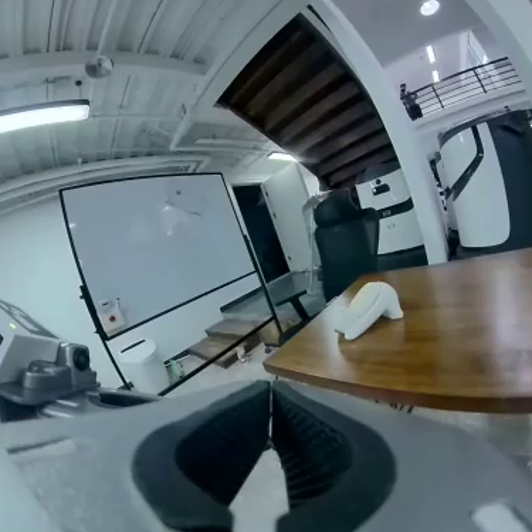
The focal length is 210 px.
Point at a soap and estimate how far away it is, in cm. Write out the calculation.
Position in the image: (366, 308)
Opposite edges: (338, 321), (397, 295)
Size in the image = √((397 - 338)² + (321 - 295)²) = 64 px
Physical size ≈ 13.7 cm
Depth = focal length × physical size / size in the image = 210 × 13.7 / 64 = 45.0 cm
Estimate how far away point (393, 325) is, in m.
0.41
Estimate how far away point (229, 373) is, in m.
1.92
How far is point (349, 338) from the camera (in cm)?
41.5
